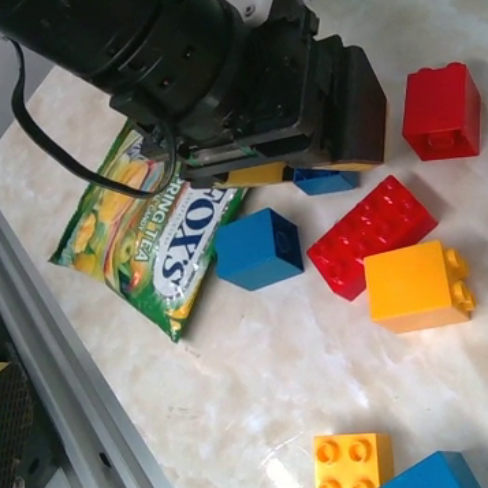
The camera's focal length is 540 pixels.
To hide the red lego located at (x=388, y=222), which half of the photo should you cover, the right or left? right
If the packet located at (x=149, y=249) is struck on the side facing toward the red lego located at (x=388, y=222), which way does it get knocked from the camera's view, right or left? left
